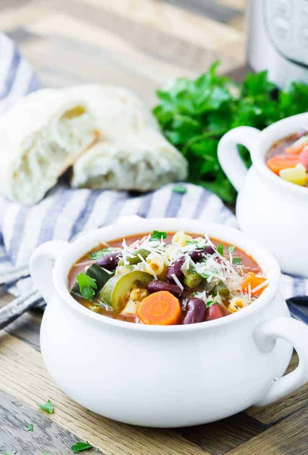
distant one of the carrot slice at pixel (159, 309), the torn bread piece at pixel (126, 145): The torn bread piece.
grip width for the carrot slice at pixel (159, 309): 22 millimetres.
the torn bread piece at pixel (126, 145) grip opening: 95 millimetres.
the kidney bean at pixel (164, 287) tip-to-tip length: 18 millimetres.
the parsley garnish at pixel (86, 285) distance to camera: 627 millimetres.
distance the kidney bean at pixel (164, 287) to the zucchini slice at pixel (122, 288): 23 millimetres.
max dimension of the zucchini slice at pixel (122, 288): 29 millimetres.
